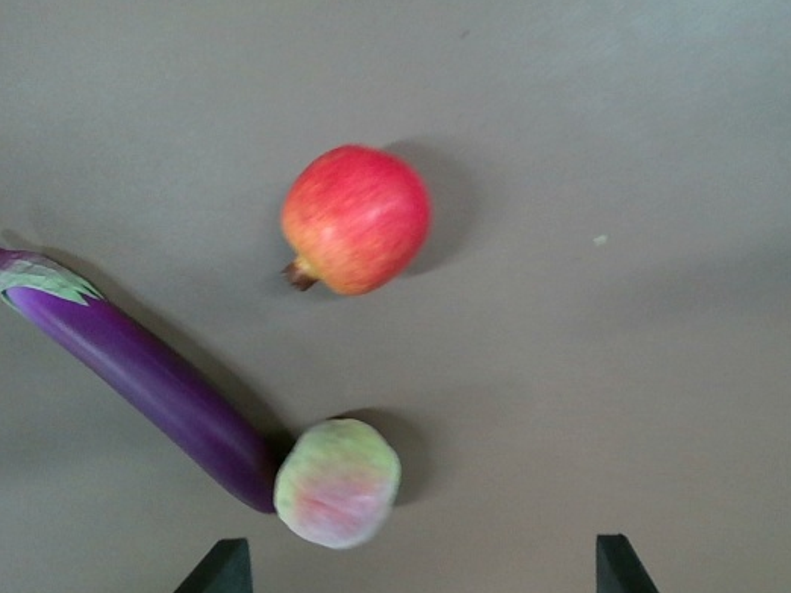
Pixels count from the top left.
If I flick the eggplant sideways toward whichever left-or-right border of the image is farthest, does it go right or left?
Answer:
right
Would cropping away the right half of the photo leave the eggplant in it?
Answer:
yes
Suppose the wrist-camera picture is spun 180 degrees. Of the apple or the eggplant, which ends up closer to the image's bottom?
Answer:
the apple
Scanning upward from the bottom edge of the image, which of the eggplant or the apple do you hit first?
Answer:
the eggplant
